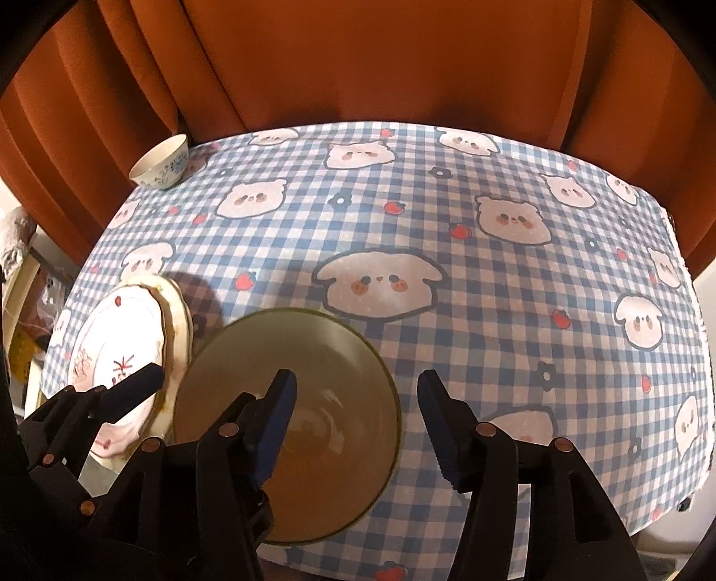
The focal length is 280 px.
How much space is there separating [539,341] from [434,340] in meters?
0.104

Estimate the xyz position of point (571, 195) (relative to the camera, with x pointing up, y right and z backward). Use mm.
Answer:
(173, 334, -304)

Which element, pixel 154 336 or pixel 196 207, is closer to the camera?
pixel 154 336

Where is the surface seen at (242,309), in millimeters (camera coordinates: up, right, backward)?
(-3, -111, -254)

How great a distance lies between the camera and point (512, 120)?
330mm

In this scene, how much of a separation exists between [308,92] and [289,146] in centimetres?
10.9

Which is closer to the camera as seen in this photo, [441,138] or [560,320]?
[560,320]

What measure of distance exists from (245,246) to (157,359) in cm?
16.3

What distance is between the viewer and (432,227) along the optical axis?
0.283 m

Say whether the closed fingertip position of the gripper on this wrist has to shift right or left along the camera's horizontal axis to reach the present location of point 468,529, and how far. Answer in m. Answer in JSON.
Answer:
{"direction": "right", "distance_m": 0.023}

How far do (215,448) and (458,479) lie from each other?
0.233 ft

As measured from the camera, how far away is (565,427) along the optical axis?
0.174 meters

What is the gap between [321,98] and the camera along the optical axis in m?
0.374

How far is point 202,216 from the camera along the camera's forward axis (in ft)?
1.088

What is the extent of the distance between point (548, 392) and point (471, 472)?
19.0cm

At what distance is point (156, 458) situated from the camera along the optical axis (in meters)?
0.057

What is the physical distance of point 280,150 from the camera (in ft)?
1.283

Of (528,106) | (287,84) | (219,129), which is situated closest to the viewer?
(528,106)

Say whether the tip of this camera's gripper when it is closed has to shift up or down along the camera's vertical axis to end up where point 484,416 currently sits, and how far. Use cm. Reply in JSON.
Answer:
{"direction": "down", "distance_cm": 5.1}

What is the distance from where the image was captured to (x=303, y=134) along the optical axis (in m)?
0.413

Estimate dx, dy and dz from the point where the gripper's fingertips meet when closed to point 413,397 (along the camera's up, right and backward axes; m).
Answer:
(-0.034, 0.044, -0.075)

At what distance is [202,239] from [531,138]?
54.8cm

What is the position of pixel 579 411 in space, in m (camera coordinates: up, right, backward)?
(-0.096, 0.205, -0.177)

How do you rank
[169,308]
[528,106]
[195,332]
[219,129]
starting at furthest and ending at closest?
[219,129]
[528,106]
[195,332]
[169,308]

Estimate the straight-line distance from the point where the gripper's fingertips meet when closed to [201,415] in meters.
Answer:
0.097

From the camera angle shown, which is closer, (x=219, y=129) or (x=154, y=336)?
(x=154, y=336)

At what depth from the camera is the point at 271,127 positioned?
436 millimetres
